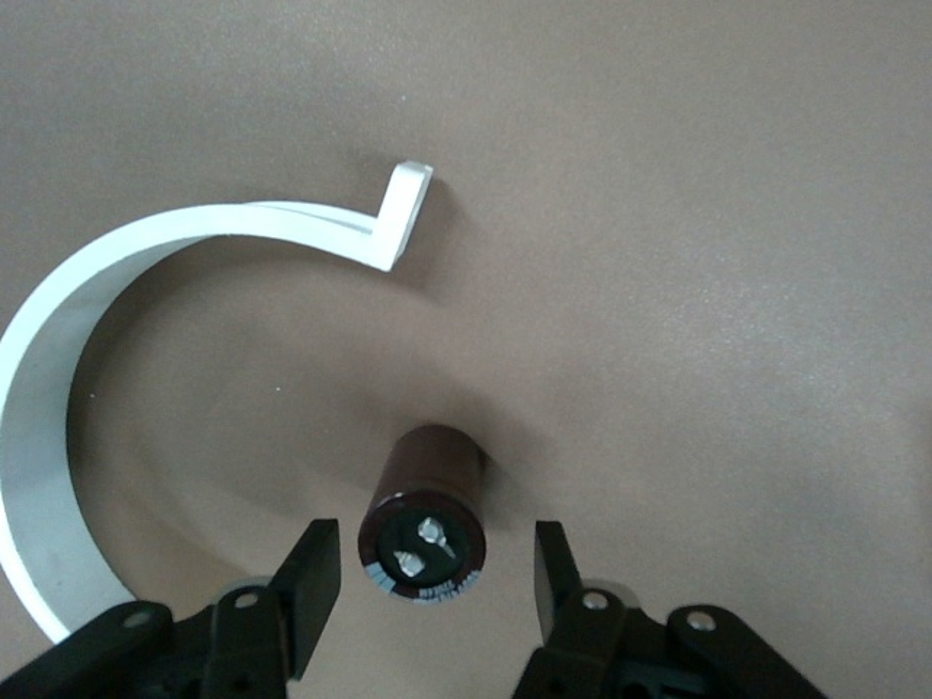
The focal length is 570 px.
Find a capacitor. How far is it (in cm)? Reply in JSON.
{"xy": [423, 538], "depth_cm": 12.3}
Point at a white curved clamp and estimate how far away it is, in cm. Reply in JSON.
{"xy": [60, 574], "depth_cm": 16.5}
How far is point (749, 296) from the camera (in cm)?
15.4
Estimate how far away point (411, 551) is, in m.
0.12
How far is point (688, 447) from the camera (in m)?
0.17
